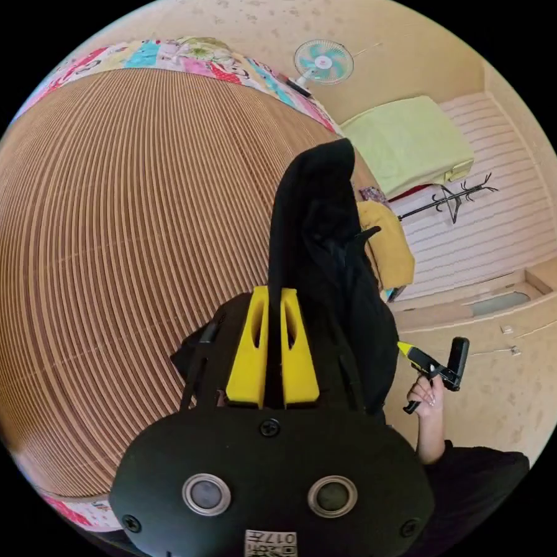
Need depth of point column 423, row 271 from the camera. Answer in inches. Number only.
70.2
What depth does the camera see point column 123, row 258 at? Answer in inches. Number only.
4.9
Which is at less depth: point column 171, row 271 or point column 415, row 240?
point column 171, row 271
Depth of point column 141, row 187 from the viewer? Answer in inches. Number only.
5.8
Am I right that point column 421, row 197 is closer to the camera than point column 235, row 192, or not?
nope
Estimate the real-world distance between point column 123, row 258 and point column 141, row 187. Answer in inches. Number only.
3.4
